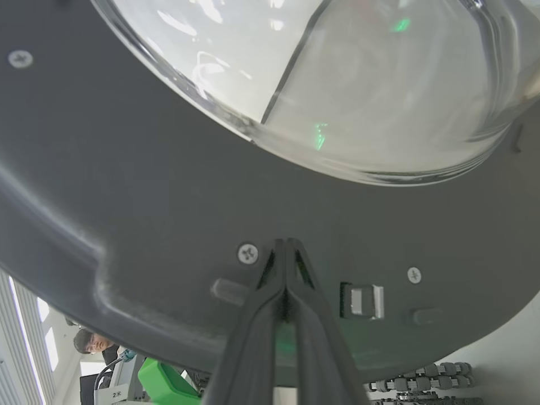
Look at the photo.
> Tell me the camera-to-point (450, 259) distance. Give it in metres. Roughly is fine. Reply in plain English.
In this image, the depth of point (450, 259) is roughly 0.13m.
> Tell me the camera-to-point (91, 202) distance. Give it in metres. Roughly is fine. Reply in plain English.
In this image, the depth of point (91, 202) is roughly 0.09m.
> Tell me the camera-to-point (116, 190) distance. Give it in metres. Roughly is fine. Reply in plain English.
In this image, the depth of point (116, 190) is roughly 0.10m.
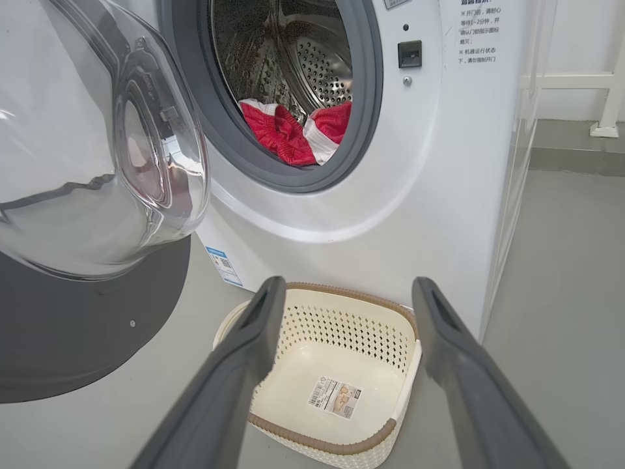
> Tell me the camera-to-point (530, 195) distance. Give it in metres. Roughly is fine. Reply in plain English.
In this image, the depth of point (530, 195) is roughly 0.81m.
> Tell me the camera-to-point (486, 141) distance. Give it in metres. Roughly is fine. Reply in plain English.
In this image, the depth of point (486, 141) is roughly 0.27m.
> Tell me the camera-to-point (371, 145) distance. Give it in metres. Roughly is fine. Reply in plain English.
In this image, the depth of point (371, 145) is roughly 0.36m.
